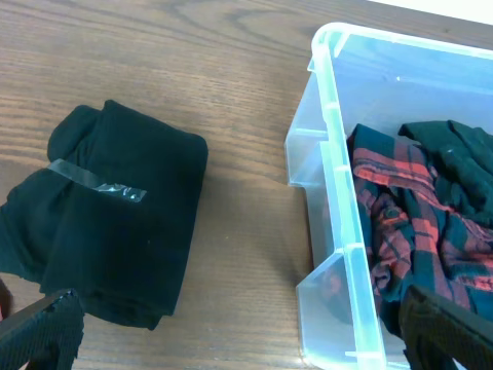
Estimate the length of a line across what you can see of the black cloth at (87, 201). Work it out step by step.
Physical size ~ 13.6 cm
Opposite edges: (28, 177), (189, 243)
Apparent size = sqrt((189 - 28)**2 + (243 - 177)**2) = 174 px
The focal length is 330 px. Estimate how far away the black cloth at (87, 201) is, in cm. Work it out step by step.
Depth = focal length * physical size / apparent size = 330 * 13.6 / 174 = 25.8 cm
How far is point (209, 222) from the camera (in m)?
0.322
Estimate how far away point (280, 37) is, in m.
0.456
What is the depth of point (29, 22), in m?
0.384
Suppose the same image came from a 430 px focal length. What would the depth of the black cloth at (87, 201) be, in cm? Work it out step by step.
Depth = focal length * physical size / apparent size = 430 * 13.6 / 174 = 33.6 cm
